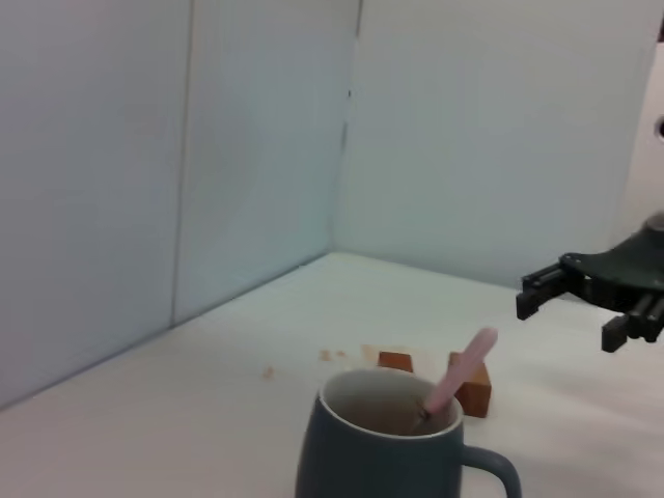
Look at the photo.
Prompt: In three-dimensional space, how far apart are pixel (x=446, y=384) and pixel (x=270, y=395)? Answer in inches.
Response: 8.6 in.

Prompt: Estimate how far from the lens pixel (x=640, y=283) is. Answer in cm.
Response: 43.7 cm.

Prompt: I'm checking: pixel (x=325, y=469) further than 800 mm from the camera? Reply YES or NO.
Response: NO.

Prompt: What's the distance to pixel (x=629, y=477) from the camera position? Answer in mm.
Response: 476 mm.

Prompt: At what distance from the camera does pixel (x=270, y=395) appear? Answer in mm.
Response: 547 mm.

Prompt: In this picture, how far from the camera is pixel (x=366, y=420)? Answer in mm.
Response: 382 mm.

